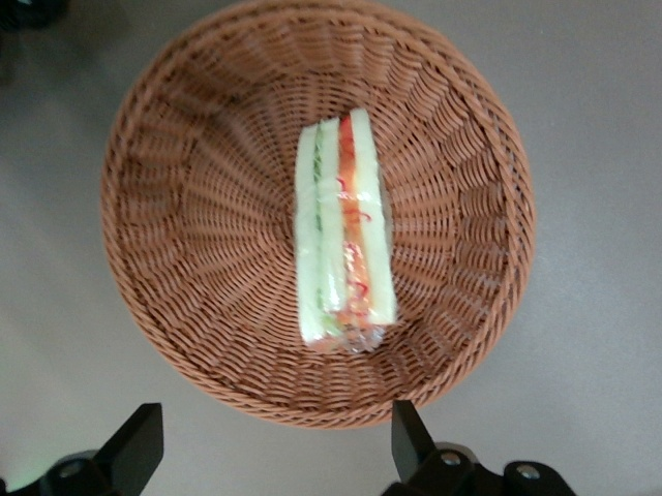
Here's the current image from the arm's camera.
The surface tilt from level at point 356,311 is 7 degrees.
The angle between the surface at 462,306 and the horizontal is 60 degrees.
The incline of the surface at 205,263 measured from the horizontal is 12 degrees.
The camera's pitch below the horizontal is 74 degrees.
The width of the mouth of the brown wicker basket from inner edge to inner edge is 27.0 cm.
